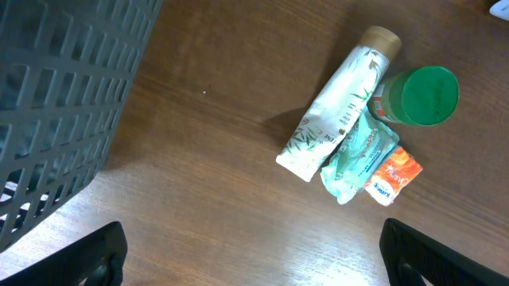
> Which border of the image, left or right, is farther from the lid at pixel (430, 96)?
Left
> Suppose the image is a map with north at the bottom. Is the blue-green packet at pixel (370, 142) north of the lid?
Yes
> Measuring distance in pixels from the image's bottom edge, which of the lid or the blue-green packet at pixel (370, 142) is farther?
The lid
> Which gripper side, left or right, should face away from the blue-green packet at pixel (370, 142) for a sideways push, as the camera sees it?
Left
